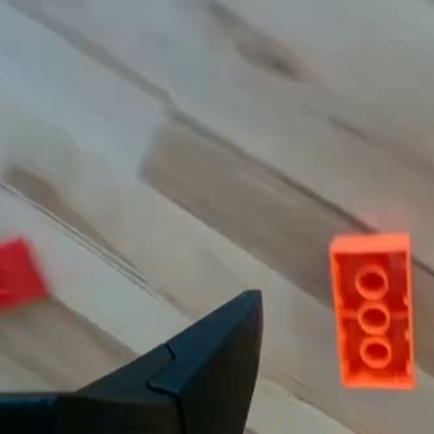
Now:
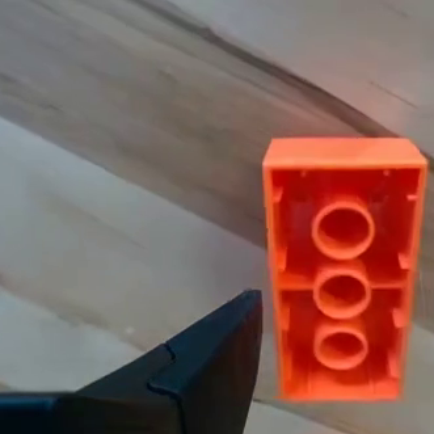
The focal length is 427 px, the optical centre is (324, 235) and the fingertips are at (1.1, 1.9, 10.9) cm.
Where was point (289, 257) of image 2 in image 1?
[344, 299]
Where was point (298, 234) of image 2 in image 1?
[348, 287]
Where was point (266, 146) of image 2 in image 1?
[331, 241]
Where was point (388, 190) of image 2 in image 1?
[391, 264]
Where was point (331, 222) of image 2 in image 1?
[365, 280]
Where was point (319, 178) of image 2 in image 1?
[358, 258]
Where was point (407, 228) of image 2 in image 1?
[404, 283]
